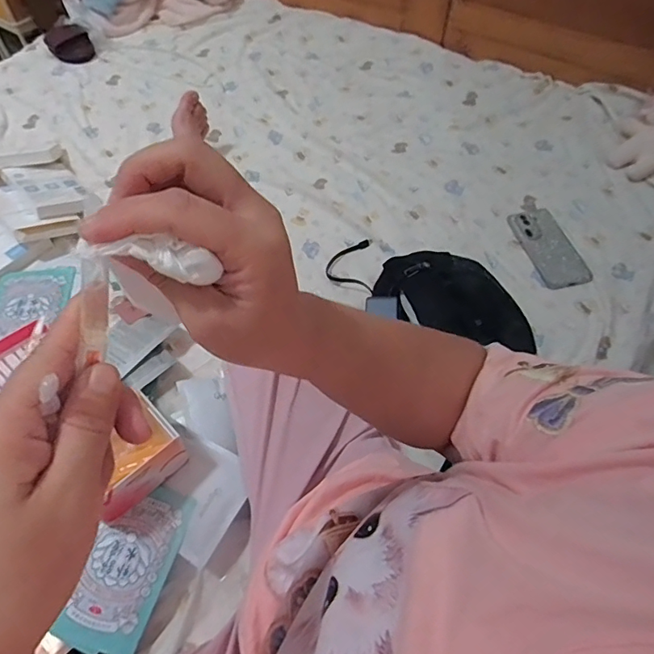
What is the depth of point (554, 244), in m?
0.843
